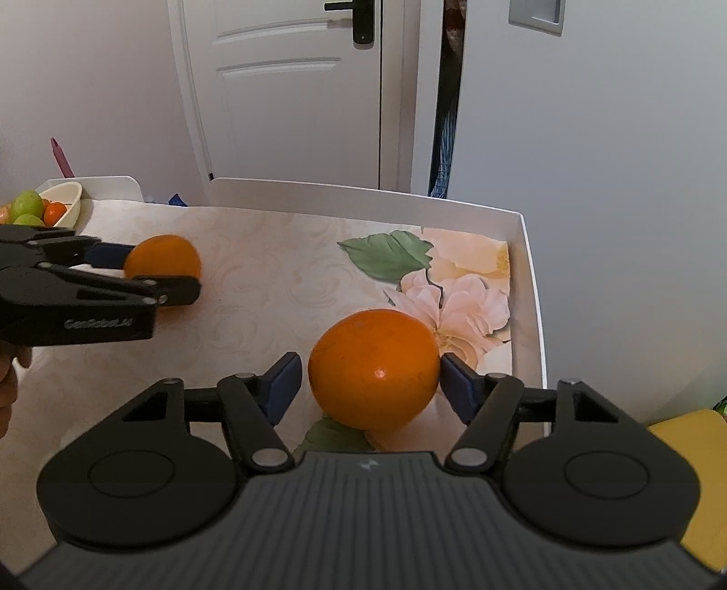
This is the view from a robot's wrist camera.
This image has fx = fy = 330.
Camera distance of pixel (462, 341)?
about 197 millimetres
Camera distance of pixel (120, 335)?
about 118 millimetres
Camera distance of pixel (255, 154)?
about 1249 millimetres
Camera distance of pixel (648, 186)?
about 244 millimetres
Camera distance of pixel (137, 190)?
about 309 millimetres
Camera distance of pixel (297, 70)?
about 978 millimetres
